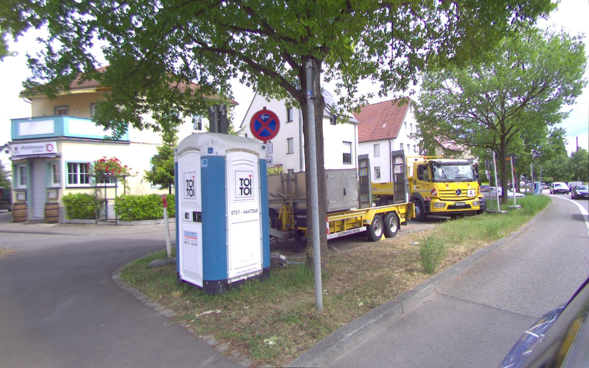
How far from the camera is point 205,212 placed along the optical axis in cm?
424

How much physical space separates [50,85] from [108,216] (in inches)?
467

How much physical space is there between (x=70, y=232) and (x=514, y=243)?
15468 millimetres

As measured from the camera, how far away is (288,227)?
7.91 metres

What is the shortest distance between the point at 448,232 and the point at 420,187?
4909 mm

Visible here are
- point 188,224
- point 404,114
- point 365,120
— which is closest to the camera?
point 188,224

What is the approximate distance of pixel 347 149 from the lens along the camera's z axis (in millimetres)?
31533

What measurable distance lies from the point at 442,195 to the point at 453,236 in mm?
5219

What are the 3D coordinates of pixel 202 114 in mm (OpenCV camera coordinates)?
(-5743, -4192, 19972)

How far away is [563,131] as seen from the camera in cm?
3482

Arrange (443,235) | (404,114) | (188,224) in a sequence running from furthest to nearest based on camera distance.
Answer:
(404,114) > (443,235) > (188,224)

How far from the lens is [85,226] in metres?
13.8

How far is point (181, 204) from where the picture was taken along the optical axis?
189 inches

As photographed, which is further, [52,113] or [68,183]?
[52,113]

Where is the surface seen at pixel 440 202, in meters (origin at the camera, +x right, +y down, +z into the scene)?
(6.24, 0.91, 12.73)

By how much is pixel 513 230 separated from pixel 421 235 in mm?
2604

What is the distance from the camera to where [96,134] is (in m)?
15.7

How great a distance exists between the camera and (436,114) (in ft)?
65.9

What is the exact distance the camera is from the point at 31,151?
14884 mm

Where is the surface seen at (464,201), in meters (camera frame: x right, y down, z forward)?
(7.34, 0.84, 12.81)

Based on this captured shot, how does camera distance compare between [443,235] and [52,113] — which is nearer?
[443,235]

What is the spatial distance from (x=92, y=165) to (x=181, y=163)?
12277 mm

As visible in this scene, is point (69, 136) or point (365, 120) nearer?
point (69, 136)
